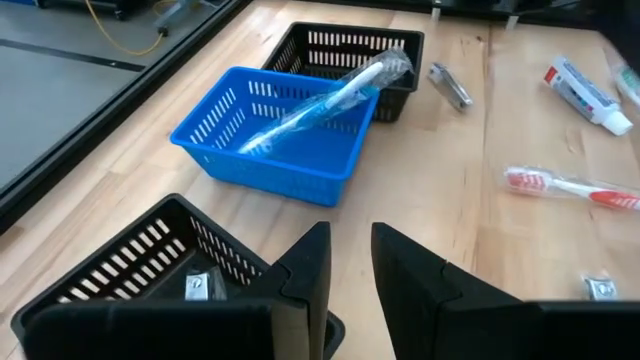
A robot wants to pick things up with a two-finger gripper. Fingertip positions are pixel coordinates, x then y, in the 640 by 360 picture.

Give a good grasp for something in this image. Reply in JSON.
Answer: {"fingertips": [[441, 114], [472, 84]]}

